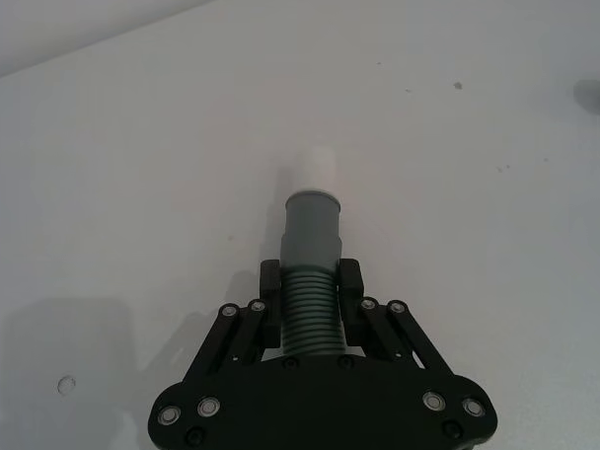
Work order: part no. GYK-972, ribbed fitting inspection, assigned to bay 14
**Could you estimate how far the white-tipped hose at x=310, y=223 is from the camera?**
6.7 inches.

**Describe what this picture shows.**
A black robotic gripper holds a grey-green, partly ribbed cylindrical object over a plain, pale surface with a few small marks.

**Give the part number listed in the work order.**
GYK-972

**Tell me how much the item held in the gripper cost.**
The photo doesn't show what the held item cost, so I can't tell.

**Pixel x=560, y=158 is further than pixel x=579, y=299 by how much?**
1.6 inches.

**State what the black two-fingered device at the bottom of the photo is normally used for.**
Gripping and holding objects

